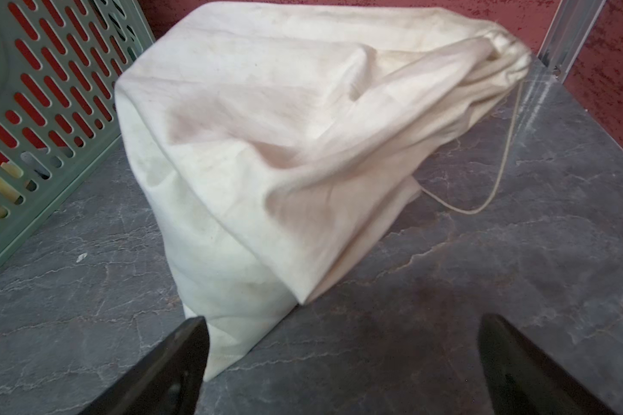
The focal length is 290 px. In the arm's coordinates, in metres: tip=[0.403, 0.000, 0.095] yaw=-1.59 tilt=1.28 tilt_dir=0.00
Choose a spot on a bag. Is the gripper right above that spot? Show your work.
Bag: pixel (289, 131)
Going straight down, the gripper lands at: (349, 395)
Error right in the image ~ -0.021 m
Error up in the image ~ 0.068 m
Image right, in the arm's axes = (cos(yaw), sin(yaw)) = (cos(-1.59), sin(-1.59)) = (-0.019, -1.000)
Image up, in the arm's axes = (-sin(yaw), cos(yaw)) = (1.000, -0.019)
Move = error right * image right + error up * image up = -0.021 * (-0.019, -1.000) + 0.068 * (1.000, -0.019) = (0.068, 0.020) m
New position = tip + move = (0.403, 0.000) + (0.068, 0.020) = (0.471, 0.020) m
Length of the move = sqrt(0.068**2 + 0.020**2) = 0.071 m
Lined up (within 0.02 m)? 0.071 >= 0.02, so no
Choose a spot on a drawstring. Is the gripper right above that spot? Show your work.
Drawstring: pixel (507, 149)
Going straight down, the gripper lands at: (349, 395)
Error right in the image ~ 0.150 m
Error up in the image ~ 0.174 m
Image right, in the arm's axes = (cos(yaw), sin(yaw)) = (cos(-1.59), sin(-1.59)) = (-0.019, -1.000)
Image up, in the arm's axes = (-sin(yaw), cos(yaw)) = (1.000, -0.019)
Move = error right * image right + error up * image up = 0.150 * (-0.019, -1.000) + 0.174 * (1.000, -0.019) = (0.171, -0.153) m
New position = tip + move = (0.403, 0.000) + (0.171, -0.153) = (0.574, -0.153) m
Length of the move = sqrt(0.171**2 + (-0.153)**2) = 0.229 m
Lined up (within 0.02 m)? 0.229 >= 0.02, so no
